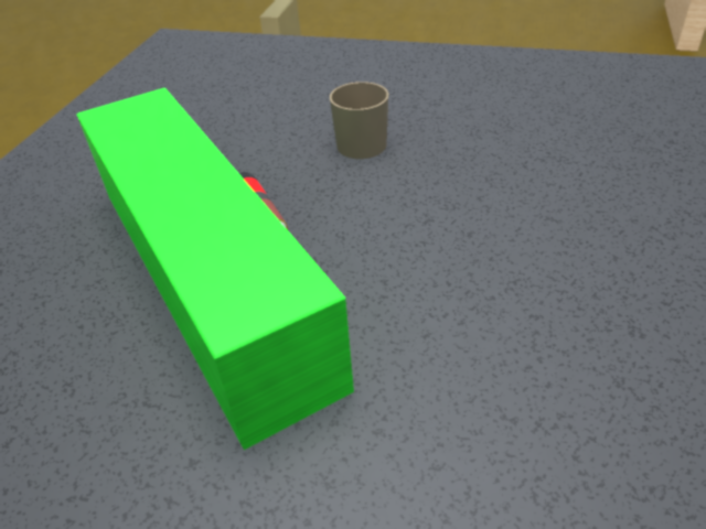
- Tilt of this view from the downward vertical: 48 degrees
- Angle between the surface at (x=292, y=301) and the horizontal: 0 degrees
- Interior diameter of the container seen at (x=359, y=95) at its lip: 38 millimeters
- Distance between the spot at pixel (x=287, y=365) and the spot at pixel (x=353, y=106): 254 millimeters
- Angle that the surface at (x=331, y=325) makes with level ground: 90 degrees
